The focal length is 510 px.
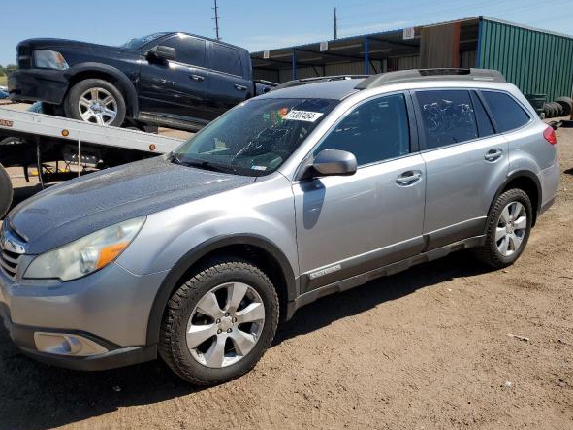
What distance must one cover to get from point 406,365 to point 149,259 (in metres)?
1.71

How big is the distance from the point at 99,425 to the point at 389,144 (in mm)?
2600

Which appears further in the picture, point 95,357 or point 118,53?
point 118,53

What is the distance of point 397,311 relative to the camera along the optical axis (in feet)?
12.9

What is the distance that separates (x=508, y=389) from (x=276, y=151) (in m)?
2.00

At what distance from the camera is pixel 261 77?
32.6m

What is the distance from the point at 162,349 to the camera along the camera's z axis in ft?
8.91

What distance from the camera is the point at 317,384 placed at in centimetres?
296

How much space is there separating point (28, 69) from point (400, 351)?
6149mm

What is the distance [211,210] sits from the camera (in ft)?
9.25

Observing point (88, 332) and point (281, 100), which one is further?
point (281, 100)

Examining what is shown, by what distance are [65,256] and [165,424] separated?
3.32ft

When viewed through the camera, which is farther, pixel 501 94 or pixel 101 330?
pixel 501 94

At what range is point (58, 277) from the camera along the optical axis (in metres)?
2.52

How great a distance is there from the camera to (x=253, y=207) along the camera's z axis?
9.71 ft

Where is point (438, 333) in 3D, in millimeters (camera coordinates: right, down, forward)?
(1072, 833, 3555)

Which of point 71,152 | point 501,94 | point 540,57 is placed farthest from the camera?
point 540,57

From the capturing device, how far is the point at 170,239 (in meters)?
2.65

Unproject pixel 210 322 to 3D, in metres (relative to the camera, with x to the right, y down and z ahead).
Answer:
(-0.43, 0.61, 2.86)

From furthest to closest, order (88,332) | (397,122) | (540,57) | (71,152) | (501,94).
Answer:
(540,57)
(71,152)
(501,94)
(397,122)
(88,332)

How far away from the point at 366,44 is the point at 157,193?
1923 centimetres

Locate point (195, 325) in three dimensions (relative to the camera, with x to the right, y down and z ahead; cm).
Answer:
(-51, 61, 281)

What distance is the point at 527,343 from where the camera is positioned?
3.38 meters
